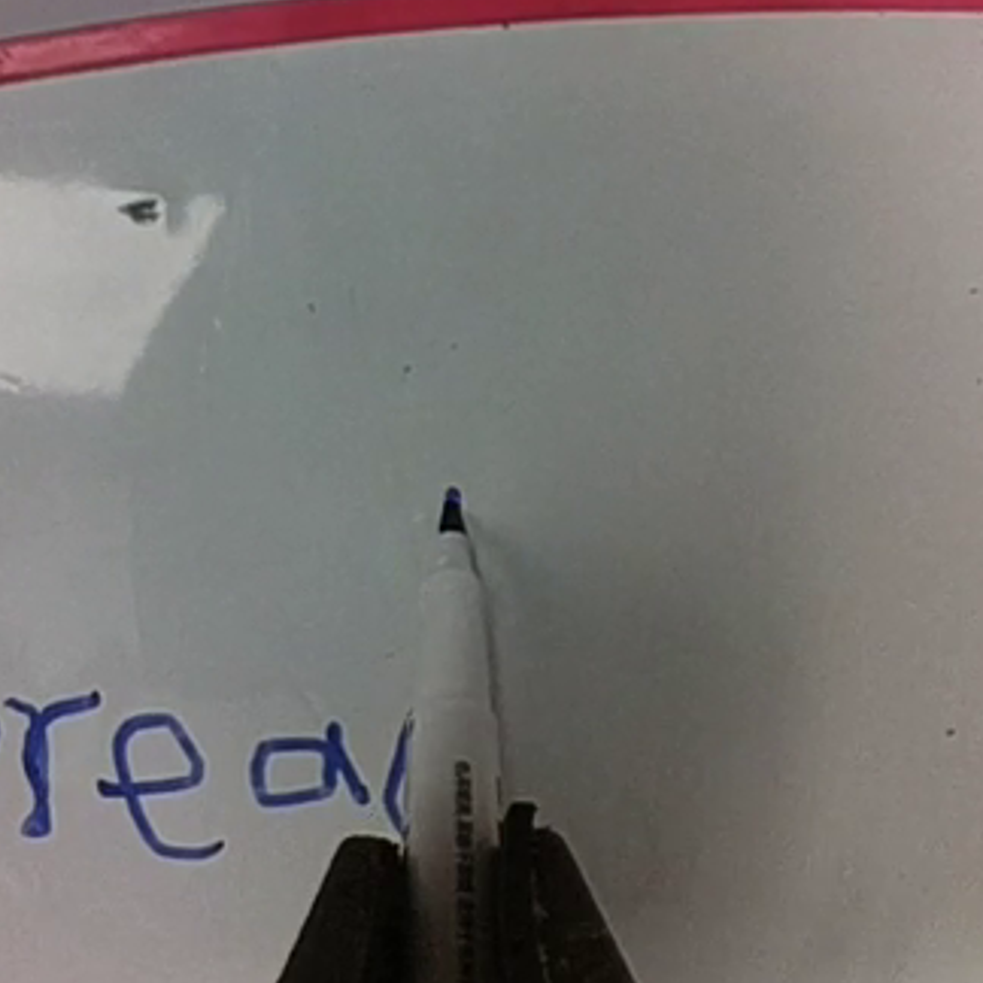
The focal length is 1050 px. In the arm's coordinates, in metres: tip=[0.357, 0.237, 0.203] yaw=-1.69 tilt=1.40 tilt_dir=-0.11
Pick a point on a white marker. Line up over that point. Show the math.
White marker: at (453, 687)
Where the gripper would land: (468, 878)
Error right in the image ≈ -0.001 m
Error up in the image ≈ 0.022 m
Image right, in the arm's axes = (cos(yaw), sin(yaw)) = (cos(-1.69), sin(-1.69)) = (-0.119, -0.993)
Image up, in the arm's axes = (-sin(yaw), cos(yaw)) = (0.993, -0.119)
Move = error right * image right + error up * image up = -0.001 * (-0.119, -0.993) + 0.022 * (0.993, -0.119) = (0.022, -0.002) m
Goal = tip + move = (0.357, 0.237) + (0.022, -0.002) = (0.379, 0.235) m
Distance to move = sqrt(0.022^2 + (-0.002)^2) = 0.022 m
Lined up to begin with (within 0.02 m)? 0.022 >= 0.02, so no
